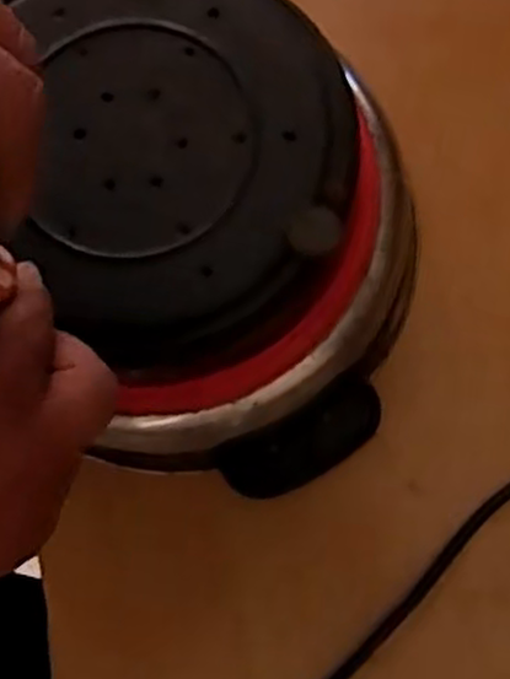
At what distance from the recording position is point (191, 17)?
0.440 meters

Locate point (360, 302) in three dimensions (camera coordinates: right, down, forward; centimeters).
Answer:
(5.8, -2.0, 48.1)

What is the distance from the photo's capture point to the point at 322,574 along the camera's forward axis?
0.534 metres

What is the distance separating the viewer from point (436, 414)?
540 mm

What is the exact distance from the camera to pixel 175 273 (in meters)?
0.414

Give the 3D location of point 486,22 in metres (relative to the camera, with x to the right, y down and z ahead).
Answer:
(0.160, -0.220, 0.596)

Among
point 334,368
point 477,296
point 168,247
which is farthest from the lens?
point 477,296

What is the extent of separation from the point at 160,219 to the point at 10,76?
19.3 centimetres

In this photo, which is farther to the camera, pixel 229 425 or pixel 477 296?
pixel 477 296

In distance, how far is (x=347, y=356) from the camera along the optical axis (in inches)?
19.33

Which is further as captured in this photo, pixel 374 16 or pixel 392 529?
pixel 374 16

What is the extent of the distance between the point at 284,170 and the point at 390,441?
199mm

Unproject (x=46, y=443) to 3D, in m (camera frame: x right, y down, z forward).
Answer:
(-0.070, 0.035, 0.313)

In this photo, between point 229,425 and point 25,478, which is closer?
point 25,478

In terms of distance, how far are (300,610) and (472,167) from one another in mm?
305

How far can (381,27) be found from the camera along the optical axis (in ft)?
1.996

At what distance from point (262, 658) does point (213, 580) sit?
0.179 ft

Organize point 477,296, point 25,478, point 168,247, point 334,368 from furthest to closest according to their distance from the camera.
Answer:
point 477,296 → point 334,368 → point 168,247 → point 25,478

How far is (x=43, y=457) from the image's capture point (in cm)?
31.2

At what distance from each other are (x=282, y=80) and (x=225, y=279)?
104mm

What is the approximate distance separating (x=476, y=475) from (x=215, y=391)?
172 millimetres

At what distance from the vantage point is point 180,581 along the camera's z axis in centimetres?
55.5

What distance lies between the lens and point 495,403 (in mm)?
539
